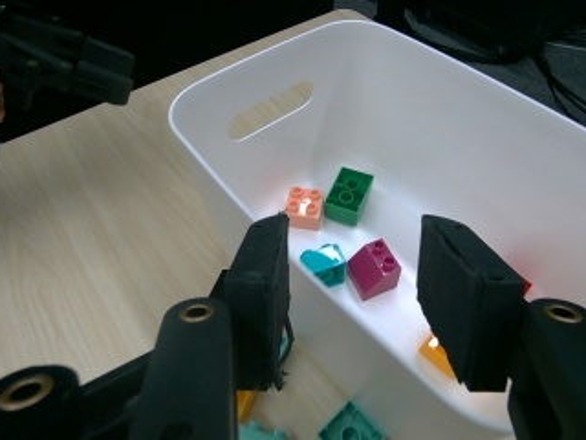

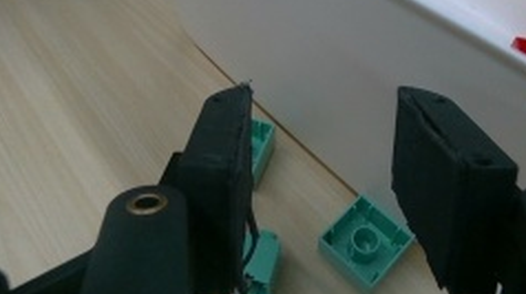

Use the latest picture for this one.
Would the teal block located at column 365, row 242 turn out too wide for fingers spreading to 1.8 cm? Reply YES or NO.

YES

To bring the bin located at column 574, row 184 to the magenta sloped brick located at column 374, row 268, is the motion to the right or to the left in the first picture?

Left

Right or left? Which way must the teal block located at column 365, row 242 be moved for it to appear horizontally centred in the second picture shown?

Left

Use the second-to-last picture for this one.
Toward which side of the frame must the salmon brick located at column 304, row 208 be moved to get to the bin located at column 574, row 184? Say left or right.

Right

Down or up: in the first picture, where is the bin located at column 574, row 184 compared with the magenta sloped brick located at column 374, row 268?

Up

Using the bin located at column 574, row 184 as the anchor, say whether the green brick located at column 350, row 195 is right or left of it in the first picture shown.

Left

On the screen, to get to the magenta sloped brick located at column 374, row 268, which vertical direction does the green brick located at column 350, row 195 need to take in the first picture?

Down

